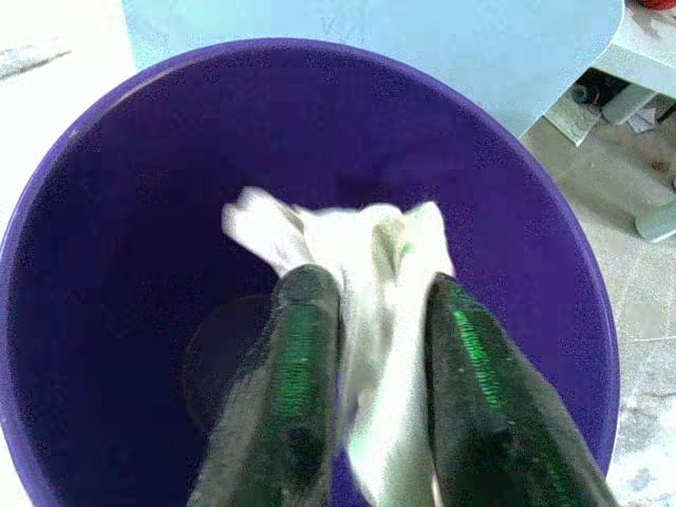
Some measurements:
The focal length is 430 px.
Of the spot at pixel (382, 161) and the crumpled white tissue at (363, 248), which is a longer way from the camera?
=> the spot at pixel (382, 161)
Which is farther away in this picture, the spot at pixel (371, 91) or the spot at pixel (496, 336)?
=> the spot at pixel (371, 91)
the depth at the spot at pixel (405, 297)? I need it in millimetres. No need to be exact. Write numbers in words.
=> eighty-seven millimetres
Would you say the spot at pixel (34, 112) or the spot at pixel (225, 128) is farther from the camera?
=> the spot at pixel (34, 112)
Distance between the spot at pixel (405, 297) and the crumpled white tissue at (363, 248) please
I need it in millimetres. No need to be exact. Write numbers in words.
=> seventeen millimetres
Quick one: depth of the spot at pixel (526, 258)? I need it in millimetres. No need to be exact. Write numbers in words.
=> two hundred sixty-nine millimetres
